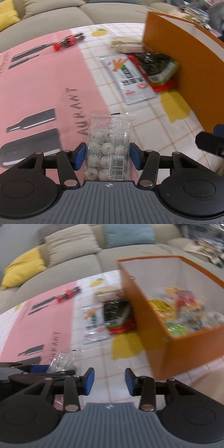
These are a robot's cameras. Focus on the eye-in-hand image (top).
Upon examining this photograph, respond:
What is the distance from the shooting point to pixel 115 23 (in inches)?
17.24

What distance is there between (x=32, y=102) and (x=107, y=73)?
0.15 meters

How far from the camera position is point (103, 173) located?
4.91 inches

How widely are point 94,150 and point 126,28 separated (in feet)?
1.51

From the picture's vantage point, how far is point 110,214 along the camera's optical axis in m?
0.04

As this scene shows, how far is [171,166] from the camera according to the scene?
0.09 metres

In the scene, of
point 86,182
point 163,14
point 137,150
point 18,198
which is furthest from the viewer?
point 163,14

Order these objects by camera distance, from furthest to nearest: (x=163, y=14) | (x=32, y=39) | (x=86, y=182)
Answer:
(x=32, y=39)
(x=163, y=14)
(x=86, y=182)

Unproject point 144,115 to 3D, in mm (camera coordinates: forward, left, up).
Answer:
(198, -52, -5)

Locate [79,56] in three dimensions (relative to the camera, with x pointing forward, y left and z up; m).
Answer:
(0.279, 0.075, 0.133)

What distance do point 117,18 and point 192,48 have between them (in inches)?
18.91

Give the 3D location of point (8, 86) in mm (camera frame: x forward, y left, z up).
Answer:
(216, 234, 60)

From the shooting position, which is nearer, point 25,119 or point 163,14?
point 25,119

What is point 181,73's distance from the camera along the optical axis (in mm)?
214

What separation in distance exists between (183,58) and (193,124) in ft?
0.40

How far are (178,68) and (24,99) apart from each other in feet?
0.99

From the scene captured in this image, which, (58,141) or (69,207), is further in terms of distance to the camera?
(58,141)

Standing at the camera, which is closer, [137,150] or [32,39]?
[137,150]

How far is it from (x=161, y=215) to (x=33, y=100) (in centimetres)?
23.7

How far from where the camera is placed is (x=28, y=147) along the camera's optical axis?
0.502 feet

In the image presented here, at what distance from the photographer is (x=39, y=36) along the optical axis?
37.5 cm

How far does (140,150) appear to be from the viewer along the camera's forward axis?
4.77 inches

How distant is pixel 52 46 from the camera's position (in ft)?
1.00
